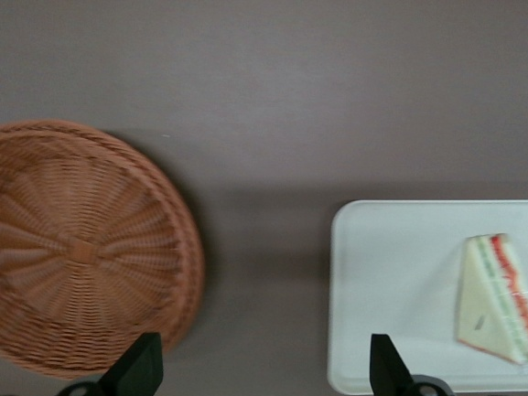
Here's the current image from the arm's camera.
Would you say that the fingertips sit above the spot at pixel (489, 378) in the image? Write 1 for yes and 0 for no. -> 1
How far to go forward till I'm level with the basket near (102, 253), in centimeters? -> 25.4 cm
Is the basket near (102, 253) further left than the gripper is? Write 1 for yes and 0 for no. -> 1
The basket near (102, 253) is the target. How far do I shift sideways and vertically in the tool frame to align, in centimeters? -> 21.4 cm left, then 2.5 cm down
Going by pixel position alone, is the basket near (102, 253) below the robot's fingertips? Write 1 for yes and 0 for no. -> 0
